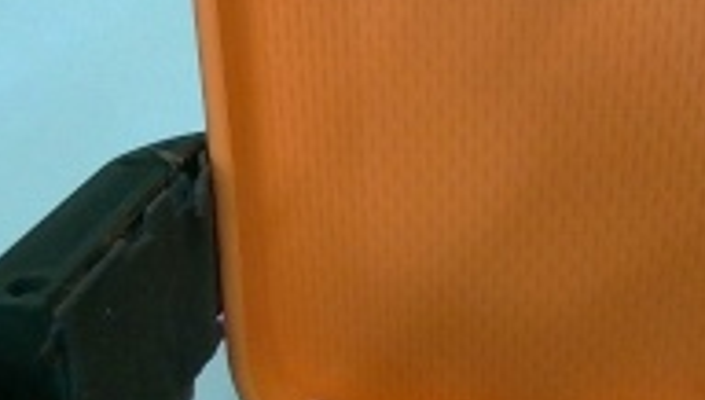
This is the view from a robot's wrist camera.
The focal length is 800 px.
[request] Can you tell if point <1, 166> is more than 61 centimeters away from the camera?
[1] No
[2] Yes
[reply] 1
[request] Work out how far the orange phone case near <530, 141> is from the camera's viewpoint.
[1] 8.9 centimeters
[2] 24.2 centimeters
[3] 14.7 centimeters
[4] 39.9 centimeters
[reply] 1
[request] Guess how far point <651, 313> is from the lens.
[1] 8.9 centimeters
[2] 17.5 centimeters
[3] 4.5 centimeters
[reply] 1
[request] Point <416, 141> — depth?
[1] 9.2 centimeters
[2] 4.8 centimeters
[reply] 1
